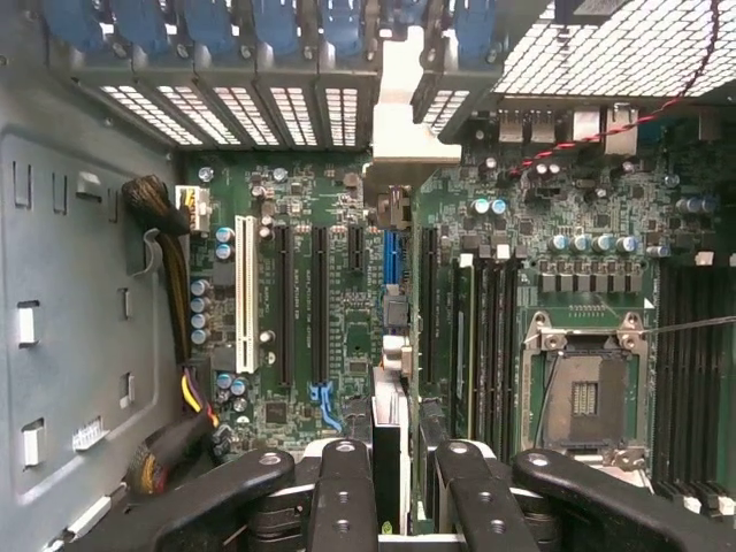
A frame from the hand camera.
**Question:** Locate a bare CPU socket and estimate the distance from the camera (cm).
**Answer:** (581, 397), 26.7 centimeters

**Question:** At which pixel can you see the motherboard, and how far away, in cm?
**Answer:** (552, 289), 25.7 centimeters

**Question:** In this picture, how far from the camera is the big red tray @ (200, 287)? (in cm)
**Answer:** Not in view.

